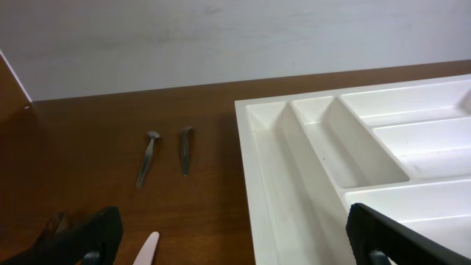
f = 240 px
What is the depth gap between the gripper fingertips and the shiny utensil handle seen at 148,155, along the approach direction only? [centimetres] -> The axial distance from the jaws to the shiny utensil handle seen at 148,155 is 26.7 centimetres.
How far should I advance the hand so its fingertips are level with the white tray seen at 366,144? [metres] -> The gripper's remaining advance to be level with the white tray seen at 366,144 is 0.212 metres.
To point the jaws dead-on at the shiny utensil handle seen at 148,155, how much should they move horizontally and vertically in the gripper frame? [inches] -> To center the shiny utensil handle seen at 148,155 on the tool axis, the gripper moves 5.8 inches left and 5.3 inches down.
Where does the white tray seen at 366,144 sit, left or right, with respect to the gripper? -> To line up with the white tray seen at 366,144, the gripper must shift right.
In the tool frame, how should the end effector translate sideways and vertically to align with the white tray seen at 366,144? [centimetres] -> In gripper coordinates, pointing the fingers straight at the white tray seen at 366,144 calls for a shift of 17.6 centimetres right and 8.4 centimetres down.
